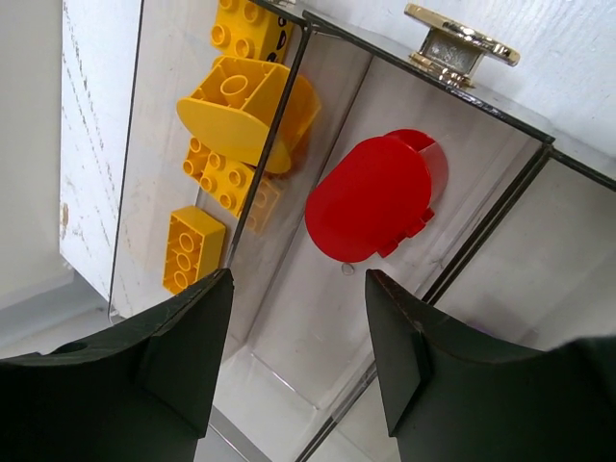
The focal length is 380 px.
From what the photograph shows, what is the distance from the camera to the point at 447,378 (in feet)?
0.195

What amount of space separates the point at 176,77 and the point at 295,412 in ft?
0.799

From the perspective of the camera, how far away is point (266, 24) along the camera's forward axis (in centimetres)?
16.6

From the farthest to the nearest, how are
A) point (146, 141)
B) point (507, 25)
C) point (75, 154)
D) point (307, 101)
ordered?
point (75, 154) > point (146, 141) > point (307, 101) > point (507, 25)

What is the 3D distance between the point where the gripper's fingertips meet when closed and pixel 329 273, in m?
0.072

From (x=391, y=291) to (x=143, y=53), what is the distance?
226mm

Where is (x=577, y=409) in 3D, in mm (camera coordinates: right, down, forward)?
(25, 16, 35)

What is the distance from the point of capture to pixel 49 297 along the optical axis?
0.434 meters

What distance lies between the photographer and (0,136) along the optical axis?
28.6 centimetres

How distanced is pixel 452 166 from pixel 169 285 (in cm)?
20.3

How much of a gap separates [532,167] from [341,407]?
7.78 inches

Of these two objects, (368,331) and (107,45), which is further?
(107,45)

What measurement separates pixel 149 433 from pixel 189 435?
2.7 centimetres

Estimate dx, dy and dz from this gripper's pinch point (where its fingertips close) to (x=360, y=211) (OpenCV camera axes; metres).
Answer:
(0.027, -0.027, 0.008)

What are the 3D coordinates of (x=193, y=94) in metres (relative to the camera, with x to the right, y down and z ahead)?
(-0.053, -0.064, 0.169)

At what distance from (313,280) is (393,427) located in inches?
5.19

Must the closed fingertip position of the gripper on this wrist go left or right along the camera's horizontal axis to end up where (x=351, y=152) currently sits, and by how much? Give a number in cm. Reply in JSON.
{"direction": "right", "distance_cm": 2.2}

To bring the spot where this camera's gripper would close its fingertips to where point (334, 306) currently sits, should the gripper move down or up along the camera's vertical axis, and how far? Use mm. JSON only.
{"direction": "down", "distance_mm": 26}

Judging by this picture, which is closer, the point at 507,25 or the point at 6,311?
the point at 507,25

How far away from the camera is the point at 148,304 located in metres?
0.335

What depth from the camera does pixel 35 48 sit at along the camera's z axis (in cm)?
27.0

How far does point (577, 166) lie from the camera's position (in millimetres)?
87

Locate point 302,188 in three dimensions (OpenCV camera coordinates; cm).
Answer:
(-0.4, -2.7, 20.9)

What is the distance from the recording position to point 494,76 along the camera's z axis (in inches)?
5.82

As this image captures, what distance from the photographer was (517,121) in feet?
0.301

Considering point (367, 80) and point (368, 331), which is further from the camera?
point (368, 331)

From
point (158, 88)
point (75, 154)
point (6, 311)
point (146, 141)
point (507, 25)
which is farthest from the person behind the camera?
point (6, 311)
